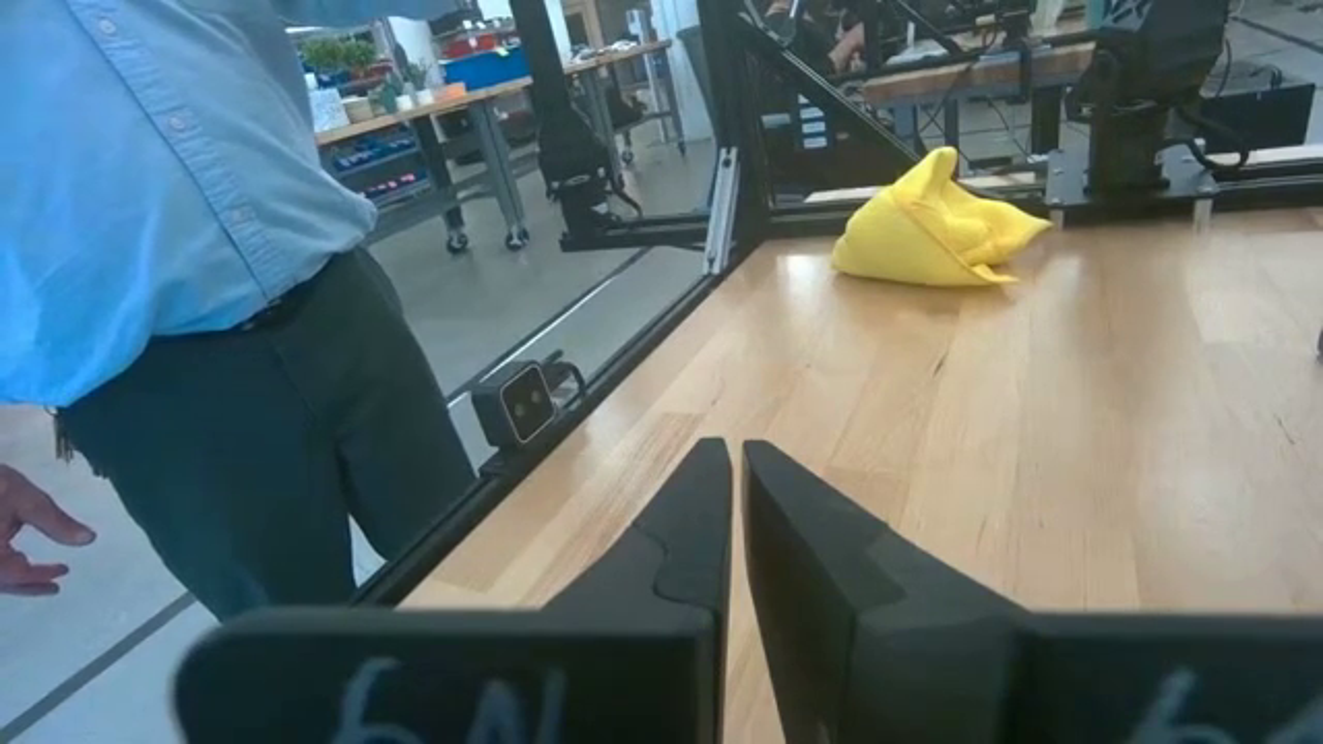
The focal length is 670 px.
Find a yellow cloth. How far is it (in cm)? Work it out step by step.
Pixel: (931, 234)
Opposite edges: (876, 194), (989, 282)
Apparent span = √((989 - 876)² + (282 - 194)²) = 143 px
Real span ≈ 11.9 cm
Depth = focal length × real span / apparent span = 670 × 11.9 / 143 = 55.8 cm
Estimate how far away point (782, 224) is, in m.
0.783
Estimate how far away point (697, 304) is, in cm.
66.3
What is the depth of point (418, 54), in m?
3.761
